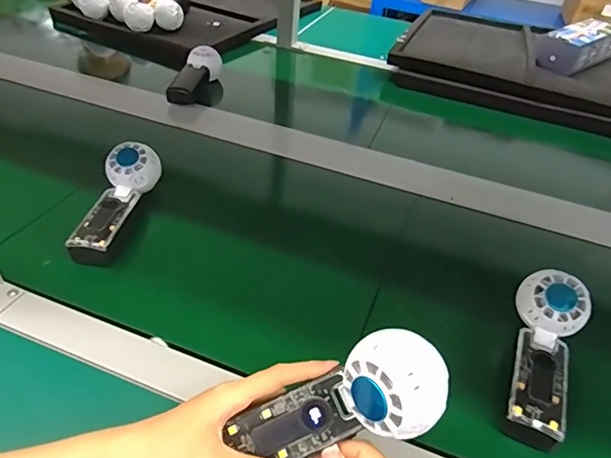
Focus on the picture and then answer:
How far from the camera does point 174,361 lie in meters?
0.43

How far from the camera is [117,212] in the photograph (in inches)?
20.69

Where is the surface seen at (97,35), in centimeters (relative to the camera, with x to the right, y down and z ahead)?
(-47.5, -44.1, 104.1)

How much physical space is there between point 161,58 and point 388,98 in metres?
0.53

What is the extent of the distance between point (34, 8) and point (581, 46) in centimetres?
139.6

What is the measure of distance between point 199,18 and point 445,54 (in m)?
0.58

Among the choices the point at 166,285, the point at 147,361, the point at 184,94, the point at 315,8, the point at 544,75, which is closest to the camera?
the point at 147,361

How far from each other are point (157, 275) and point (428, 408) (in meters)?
0.36

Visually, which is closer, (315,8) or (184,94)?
(184,94)

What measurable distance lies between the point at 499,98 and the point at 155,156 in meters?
0.67

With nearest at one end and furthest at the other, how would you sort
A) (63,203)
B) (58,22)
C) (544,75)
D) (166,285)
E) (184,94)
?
(166,285)
(63,203)
(184,94)
(544,75)
(58,22)

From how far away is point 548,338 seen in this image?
43.0 cm

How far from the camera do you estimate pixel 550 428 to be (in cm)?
36.6

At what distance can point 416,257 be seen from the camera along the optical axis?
4.547 feet

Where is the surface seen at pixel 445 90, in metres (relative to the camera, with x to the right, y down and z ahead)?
(0.284, -0.280, 0.921)

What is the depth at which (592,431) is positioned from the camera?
45.3cm

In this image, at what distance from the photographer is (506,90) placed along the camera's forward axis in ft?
2.84

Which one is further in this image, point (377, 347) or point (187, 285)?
point (187, 285)

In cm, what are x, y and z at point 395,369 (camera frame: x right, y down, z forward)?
(5.2, 8.2, 26.6)

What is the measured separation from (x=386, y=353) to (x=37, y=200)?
0.50 meters

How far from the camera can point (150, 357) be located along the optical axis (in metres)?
0.43

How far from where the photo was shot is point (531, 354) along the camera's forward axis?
0.42 metres

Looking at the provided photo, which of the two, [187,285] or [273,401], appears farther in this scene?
[187,285]
